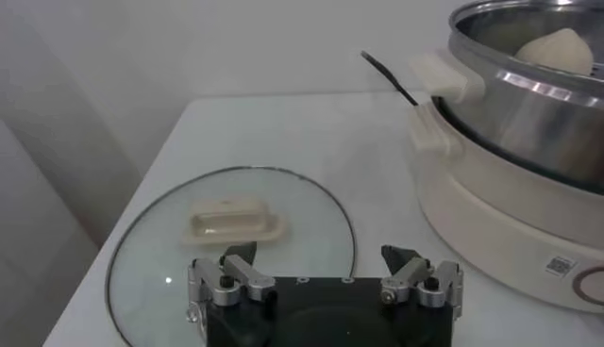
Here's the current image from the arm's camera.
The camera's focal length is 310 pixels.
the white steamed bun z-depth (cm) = 31.8
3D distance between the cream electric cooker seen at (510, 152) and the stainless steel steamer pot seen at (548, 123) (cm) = 3.6
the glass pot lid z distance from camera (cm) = 31.7
